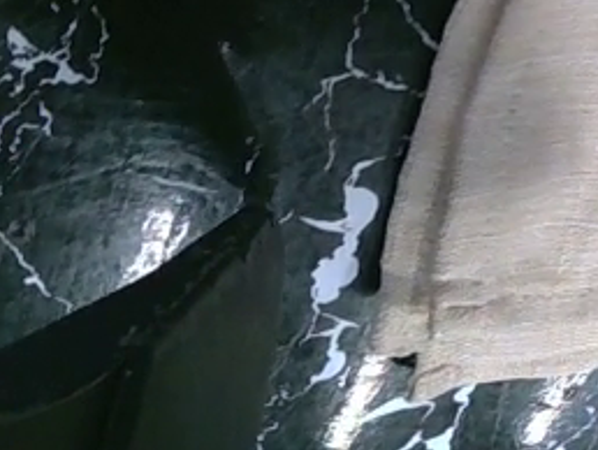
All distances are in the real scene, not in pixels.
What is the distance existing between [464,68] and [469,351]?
0.07m

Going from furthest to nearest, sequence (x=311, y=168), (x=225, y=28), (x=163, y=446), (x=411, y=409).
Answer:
1. (x=411, y=409)
2. (x=311, y=168)
3. (x=225, y=28)
4. (x=163, y=446)

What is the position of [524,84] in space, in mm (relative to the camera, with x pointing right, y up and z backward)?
(38, 24, -148)

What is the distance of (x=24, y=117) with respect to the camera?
14.0cm

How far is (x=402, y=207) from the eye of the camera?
0.16 metres

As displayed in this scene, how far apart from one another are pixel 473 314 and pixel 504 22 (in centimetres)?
6.5

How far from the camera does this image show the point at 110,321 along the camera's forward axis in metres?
0.10

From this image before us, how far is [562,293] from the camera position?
0.18m

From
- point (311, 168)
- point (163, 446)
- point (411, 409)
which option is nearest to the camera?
point (163, 446)

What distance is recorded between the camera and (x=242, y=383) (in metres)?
0.12

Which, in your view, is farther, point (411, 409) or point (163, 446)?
point (411, 409)

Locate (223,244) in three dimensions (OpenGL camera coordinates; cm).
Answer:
(-1.0, -0.2, -12.7)

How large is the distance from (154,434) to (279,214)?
7.3 cm

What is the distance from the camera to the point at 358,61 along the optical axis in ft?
0.47

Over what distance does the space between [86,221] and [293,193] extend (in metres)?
0.03

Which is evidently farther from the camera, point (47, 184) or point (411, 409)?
point (411, 409)

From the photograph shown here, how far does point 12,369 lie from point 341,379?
11.5cm

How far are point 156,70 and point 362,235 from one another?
5.1cm

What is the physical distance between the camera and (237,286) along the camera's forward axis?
0.12 m

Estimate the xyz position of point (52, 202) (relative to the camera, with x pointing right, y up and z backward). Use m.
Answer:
(-0.038, 0.004, -0.151)

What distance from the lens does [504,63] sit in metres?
0.14

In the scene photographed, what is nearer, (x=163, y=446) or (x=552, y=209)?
(x=163, y=446)

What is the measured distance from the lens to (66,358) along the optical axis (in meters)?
0.09
